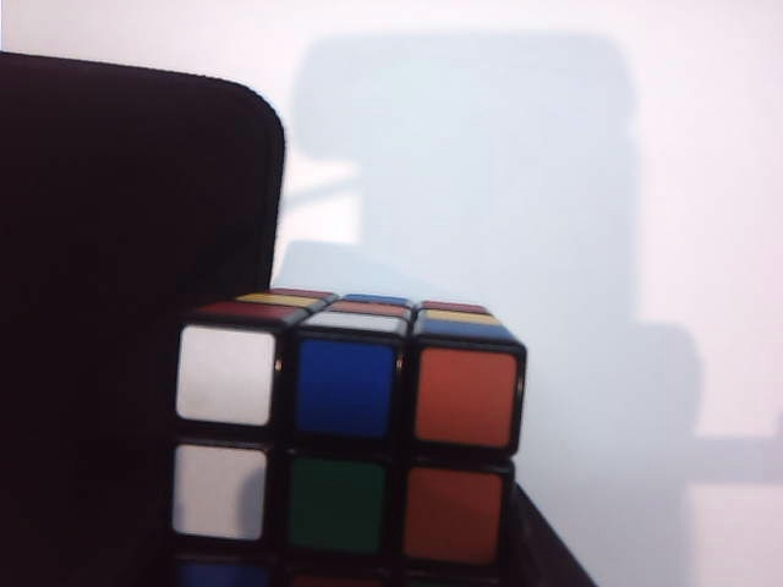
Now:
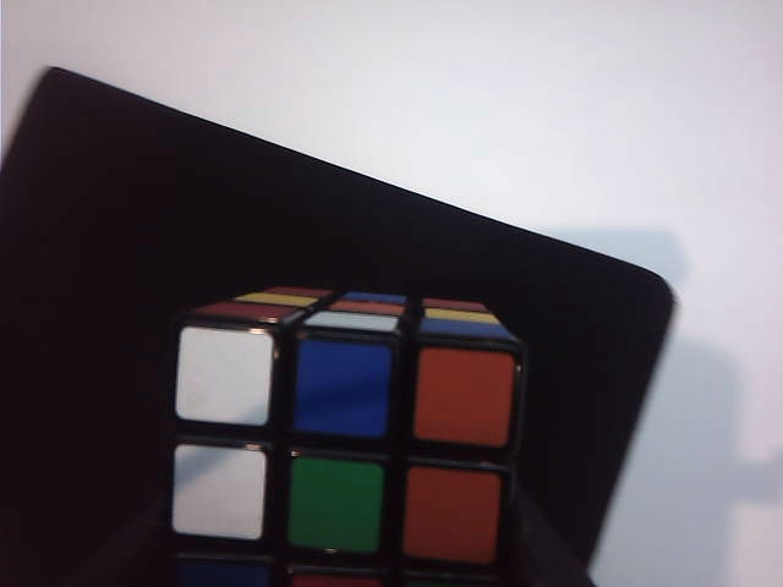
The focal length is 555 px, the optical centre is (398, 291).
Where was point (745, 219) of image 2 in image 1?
out of view
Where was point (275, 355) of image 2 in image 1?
moved
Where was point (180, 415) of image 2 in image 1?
on the gripper
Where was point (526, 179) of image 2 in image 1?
out of view
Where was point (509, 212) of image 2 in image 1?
out of view
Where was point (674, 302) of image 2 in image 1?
[284, 123]
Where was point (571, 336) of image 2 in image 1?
[138, 222]
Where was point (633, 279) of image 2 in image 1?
[209, 98]
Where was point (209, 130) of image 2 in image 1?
out of view
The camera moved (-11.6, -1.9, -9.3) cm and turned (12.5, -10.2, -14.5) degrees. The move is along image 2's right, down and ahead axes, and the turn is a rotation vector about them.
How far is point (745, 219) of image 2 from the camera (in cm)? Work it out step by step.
In image 1: out of view, so can't triangulate
Depth ≈ 24.5 cm
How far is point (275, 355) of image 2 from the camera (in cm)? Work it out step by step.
In image 1: it moved, so can't triangulate
Depth ≈ 9.2 cm
